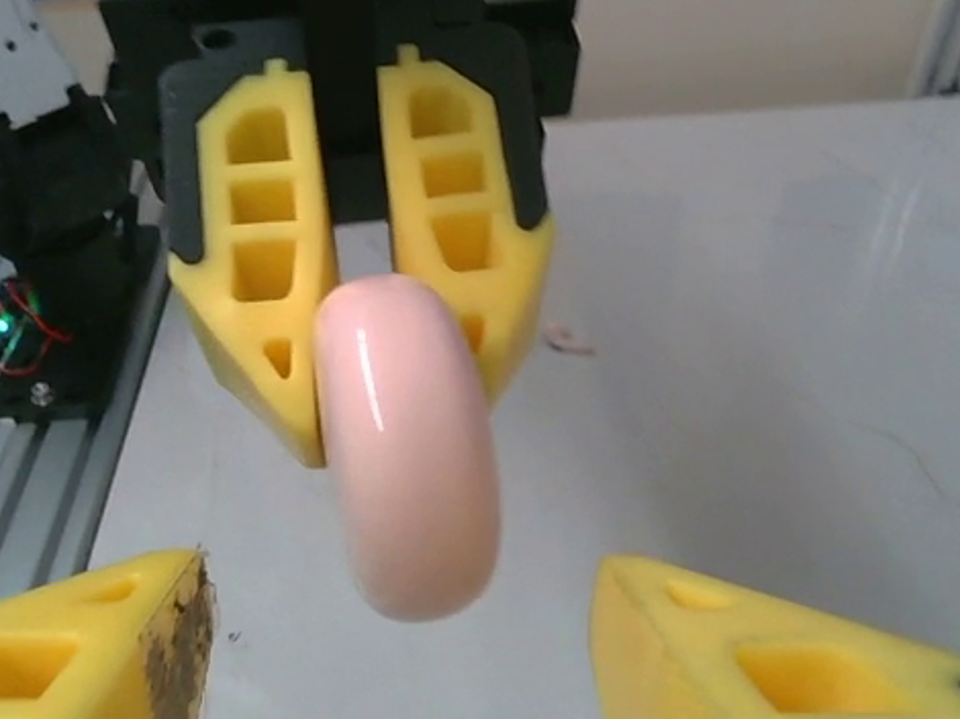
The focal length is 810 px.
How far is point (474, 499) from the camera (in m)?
0.101
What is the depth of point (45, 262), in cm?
47.1
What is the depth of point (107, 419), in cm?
46.1
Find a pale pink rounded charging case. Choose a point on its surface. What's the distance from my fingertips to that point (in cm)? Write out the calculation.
Where the fingertips would meet: pixel (401, 591), depth ≈ 9.4 cm
Pale pink rounded charging case: pixel (401, 395), depth ≈ 10.1 cm
Forward = object depth − fingertip depth = 10.1 − 9.4 = 0.7 cm
Right of the fingertips ≈ 0.0 cm
Down from the fingertips ≈ -2.2 cm
Total distance = √(forward² + right² + down²) = √(0.7² + 0.0² + (-2.2)²) = 2.3 cm
